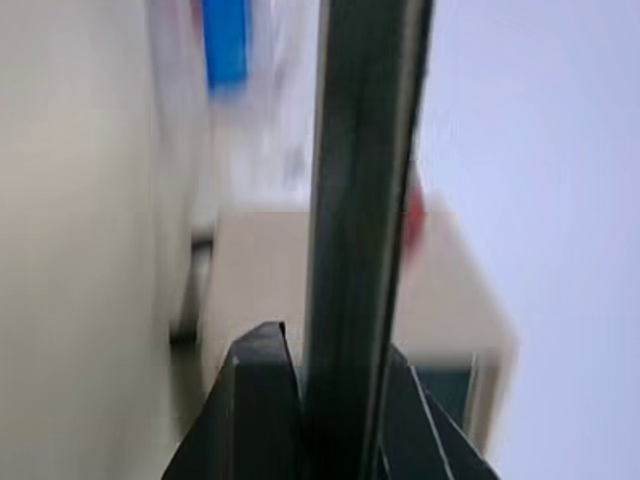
What's the distance from my viewpoint to the spot at column 409, row 378?
=> 3.0 inches
Which of the spot at column 209, row 21 and the spot at column 350, row 435 is the camera farther from?
=> the spot at column 209, row 21
What is the distance between the camera and the spot at column 315, row 414?
=> 2.4 inches
I'm checking: the spot at column 279, row 467 further than 1 inch from the camera?
=> yes
